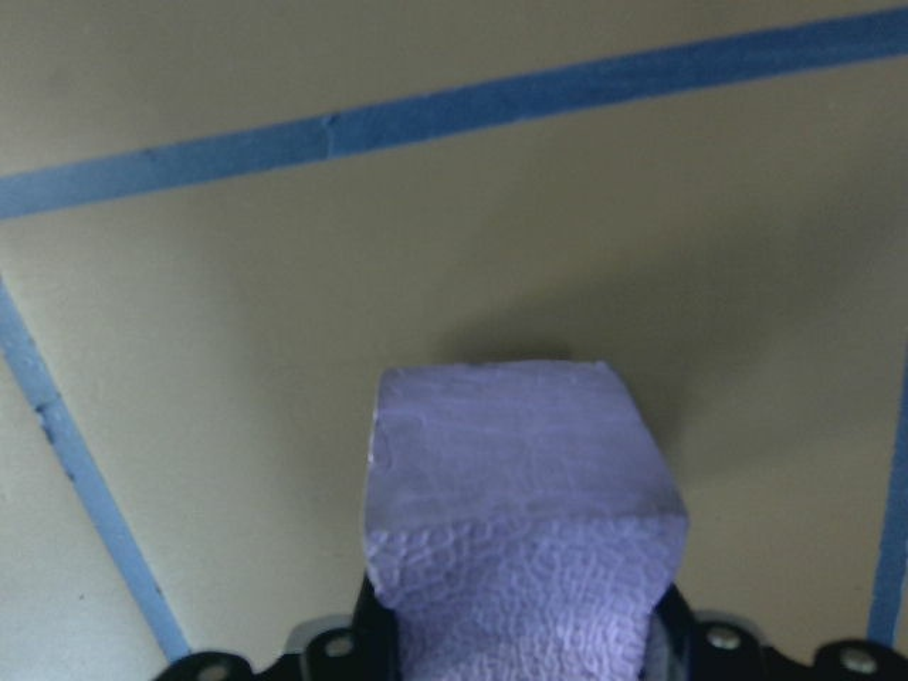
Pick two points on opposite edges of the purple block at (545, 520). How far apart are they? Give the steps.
Actual size ≈ 5.6 cm
Edge pixels: (363, 520), (687, 520)
Apparent size = 687 - 363 = 324 px
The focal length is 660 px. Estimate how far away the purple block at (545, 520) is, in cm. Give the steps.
Distance = focal length × actual size / apparent size = 660 × 5.6 / 324 = 11.4 cm
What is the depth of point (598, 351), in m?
0.177
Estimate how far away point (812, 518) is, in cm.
20.2
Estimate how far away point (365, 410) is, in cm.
18.6
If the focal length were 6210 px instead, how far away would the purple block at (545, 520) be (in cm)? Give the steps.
Distance = focal length × actual size / apparent size = 6210 × 5.6 / 324 = 107.3 cm
